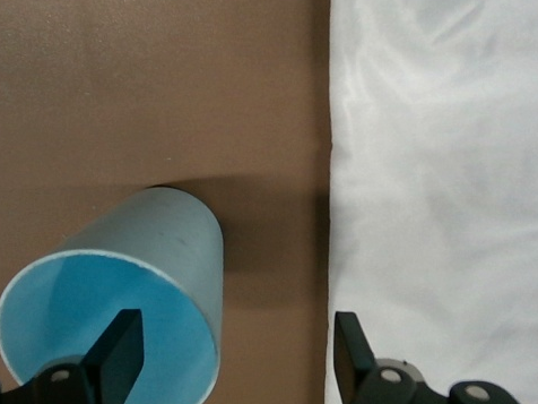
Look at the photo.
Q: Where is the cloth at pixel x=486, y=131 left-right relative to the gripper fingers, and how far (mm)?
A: 106 millimeters to the right.
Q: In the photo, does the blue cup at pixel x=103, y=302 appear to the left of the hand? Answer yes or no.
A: Yes.
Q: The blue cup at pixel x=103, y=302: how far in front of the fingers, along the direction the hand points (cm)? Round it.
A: 3 centimeters.
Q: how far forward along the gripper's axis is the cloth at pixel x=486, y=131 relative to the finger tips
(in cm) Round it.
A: 3 centimeters.
